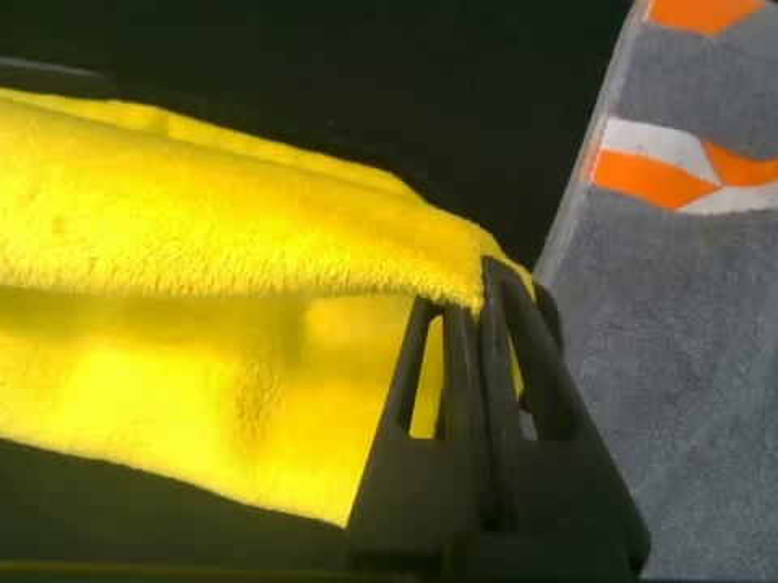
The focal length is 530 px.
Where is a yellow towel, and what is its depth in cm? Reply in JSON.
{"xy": [170, 268], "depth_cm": 13.3}
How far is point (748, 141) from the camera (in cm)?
21.0
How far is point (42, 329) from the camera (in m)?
0.161
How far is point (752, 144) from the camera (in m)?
0.209
